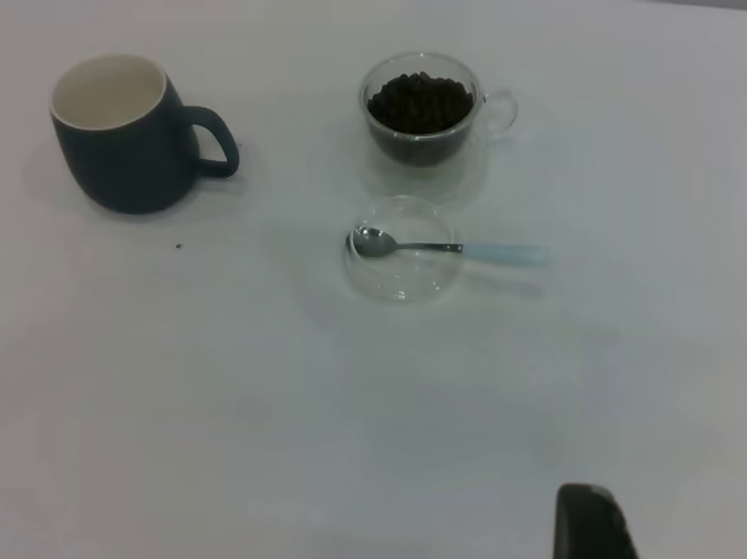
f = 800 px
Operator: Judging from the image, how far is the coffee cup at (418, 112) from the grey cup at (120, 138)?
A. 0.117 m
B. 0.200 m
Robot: B.
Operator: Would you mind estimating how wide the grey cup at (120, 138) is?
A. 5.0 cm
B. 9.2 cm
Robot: B.
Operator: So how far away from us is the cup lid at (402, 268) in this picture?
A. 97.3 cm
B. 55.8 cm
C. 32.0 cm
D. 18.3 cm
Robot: B.
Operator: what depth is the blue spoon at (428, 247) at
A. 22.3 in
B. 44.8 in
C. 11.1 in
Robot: A.
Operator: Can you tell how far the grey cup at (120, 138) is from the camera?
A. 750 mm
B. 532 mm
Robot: B.
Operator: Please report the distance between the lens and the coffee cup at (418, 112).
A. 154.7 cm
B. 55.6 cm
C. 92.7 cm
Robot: B.
